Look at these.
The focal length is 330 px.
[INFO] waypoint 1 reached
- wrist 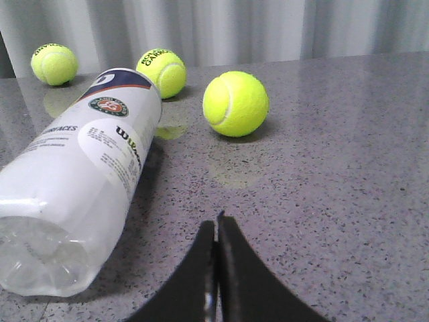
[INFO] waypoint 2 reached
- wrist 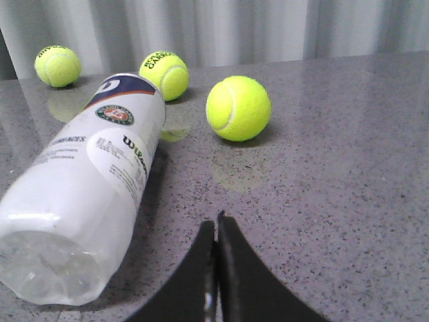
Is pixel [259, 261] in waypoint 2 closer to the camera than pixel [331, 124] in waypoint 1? Yes
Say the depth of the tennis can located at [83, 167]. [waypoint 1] 7.0 inches
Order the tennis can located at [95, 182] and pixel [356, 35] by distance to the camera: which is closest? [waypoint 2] The tennis can located at [95, 182]
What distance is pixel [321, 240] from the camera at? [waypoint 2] 8.8 inches
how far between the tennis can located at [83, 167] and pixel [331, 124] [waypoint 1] 10.7 inches
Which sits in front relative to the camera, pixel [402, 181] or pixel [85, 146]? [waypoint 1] Pixel [85, 146]
